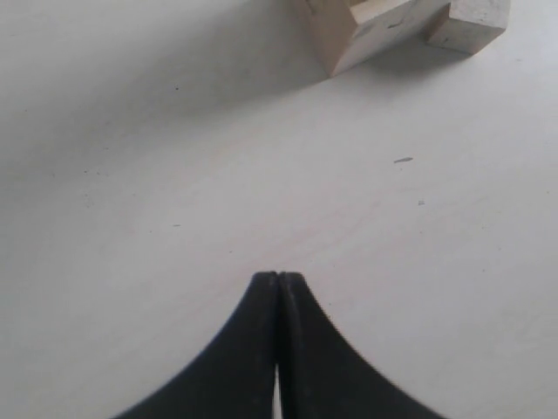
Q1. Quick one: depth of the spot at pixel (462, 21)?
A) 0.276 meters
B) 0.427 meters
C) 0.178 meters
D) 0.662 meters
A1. A

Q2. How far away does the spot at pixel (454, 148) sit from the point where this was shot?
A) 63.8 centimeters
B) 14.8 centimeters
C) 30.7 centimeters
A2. C

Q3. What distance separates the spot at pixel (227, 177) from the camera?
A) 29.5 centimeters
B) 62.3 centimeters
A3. A

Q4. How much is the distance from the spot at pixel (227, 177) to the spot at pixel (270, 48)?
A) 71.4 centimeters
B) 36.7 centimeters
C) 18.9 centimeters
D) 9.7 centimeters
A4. D

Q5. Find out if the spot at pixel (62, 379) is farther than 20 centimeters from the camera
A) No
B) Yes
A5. B

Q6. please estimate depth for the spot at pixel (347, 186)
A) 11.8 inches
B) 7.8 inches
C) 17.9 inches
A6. A

